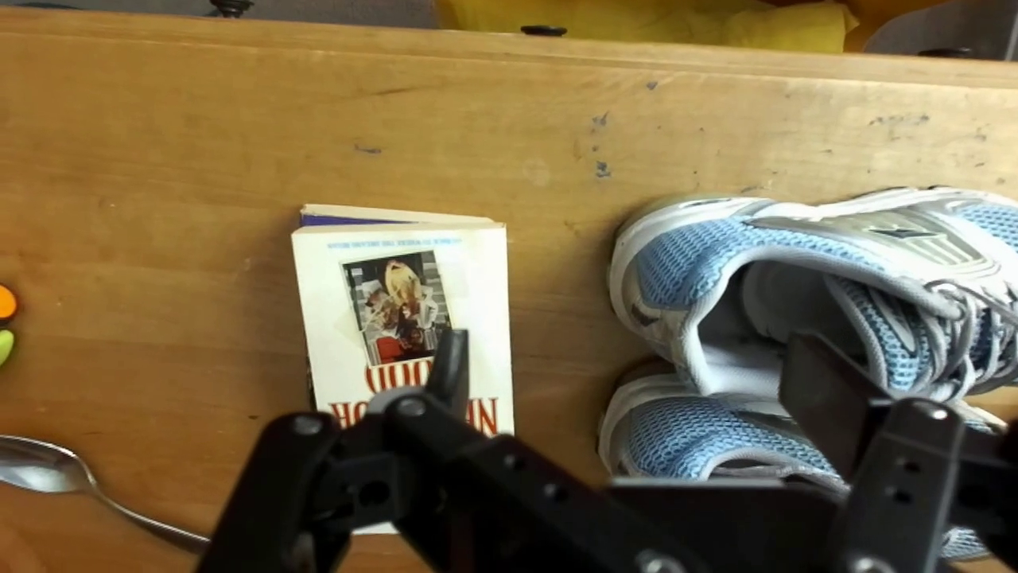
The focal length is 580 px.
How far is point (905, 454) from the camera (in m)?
0.095
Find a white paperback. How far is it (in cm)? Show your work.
Location: (401, 269)
Edges: (305, 324), (507, 315)
Size in pixels = √((507 - 305)² + (324 - 315)²) = 202 px
True size ≈ 10.4 cm
Depth = focal length × true size / size in pixels = 580 × 10.4 / 202 = 29.9 cm
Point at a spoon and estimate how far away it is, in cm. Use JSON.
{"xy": [44, 468], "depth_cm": 37.3}
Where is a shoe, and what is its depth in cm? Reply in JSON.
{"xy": [881, 269], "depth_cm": 23.4}
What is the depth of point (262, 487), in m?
0.092
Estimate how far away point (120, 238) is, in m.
0.341
